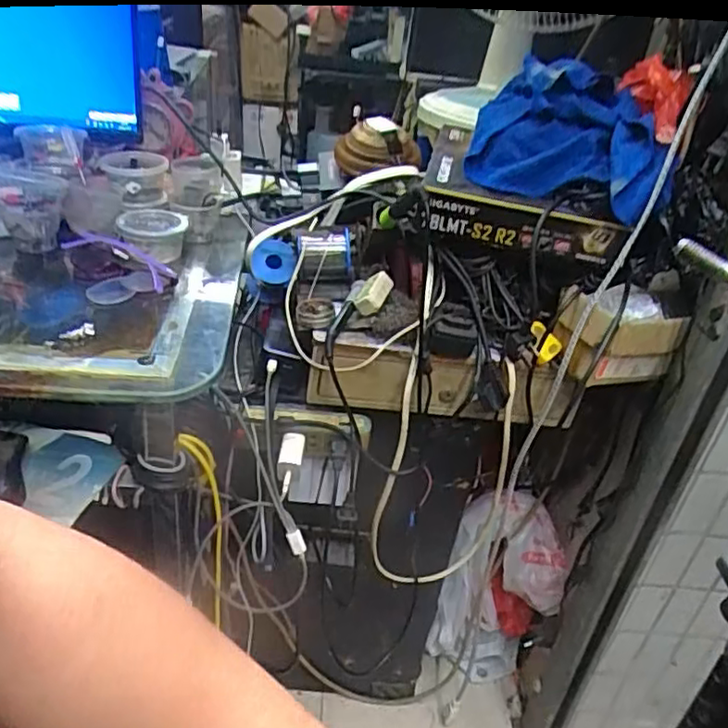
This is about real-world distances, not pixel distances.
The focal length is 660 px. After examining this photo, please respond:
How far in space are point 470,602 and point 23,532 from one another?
939 mm

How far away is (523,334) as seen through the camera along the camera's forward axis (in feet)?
2.410

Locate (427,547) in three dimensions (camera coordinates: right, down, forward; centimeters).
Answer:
(9.0, 26.1, 93.3)

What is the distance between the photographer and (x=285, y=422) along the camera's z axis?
794mm

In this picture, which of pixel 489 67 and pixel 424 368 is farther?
pixel 489 67

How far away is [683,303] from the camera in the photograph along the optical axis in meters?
0.770

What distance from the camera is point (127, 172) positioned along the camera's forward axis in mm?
789

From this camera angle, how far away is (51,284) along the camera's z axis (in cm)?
78.1

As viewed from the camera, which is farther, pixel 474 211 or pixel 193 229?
pixel 193 229

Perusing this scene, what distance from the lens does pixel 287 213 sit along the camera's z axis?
2.986ft

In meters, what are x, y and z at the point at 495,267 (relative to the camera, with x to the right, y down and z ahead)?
(0.154, -0.113, 0.770)

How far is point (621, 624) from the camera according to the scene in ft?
3.129

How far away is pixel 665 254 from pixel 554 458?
1.503 ft

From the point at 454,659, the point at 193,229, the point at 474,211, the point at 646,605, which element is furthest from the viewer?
the point at 454,659

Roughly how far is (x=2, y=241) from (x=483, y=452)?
0.644 meters

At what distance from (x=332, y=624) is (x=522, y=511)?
0.367m

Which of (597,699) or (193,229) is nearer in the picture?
(193,229)

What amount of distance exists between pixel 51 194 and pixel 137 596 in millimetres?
605

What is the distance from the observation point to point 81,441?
67.7cm

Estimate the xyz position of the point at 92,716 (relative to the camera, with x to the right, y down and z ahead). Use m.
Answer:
(-0.128, 0.167, 0.310)

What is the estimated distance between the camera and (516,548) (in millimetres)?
1064

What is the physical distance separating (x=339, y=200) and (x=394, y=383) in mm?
246

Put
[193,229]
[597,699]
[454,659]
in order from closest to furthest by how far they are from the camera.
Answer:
[193,229], [597,699], [454,659]
